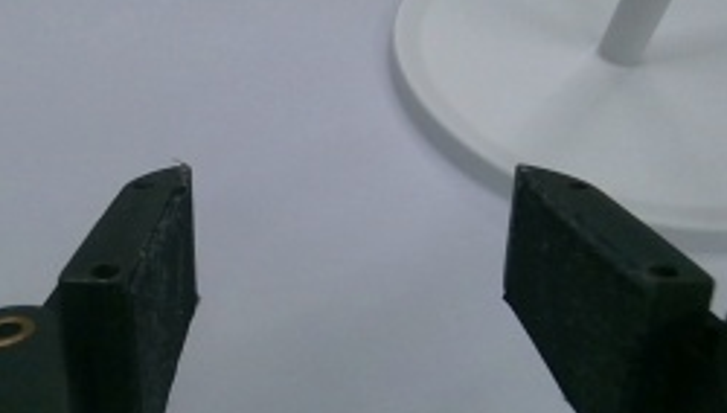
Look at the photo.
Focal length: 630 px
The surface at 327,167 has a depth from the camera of 0.25 m.
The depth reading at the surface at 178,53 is 0.29 m.
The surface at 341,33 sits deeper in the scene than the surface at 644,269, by 0.24 m.
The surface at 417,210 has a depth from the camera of 0.24 m.
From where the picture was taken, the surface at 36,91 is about 0.27 m away.
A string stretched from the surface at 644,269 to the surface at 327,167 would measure 0.18 m.
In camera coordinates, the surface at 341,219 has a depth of 0.24 m.
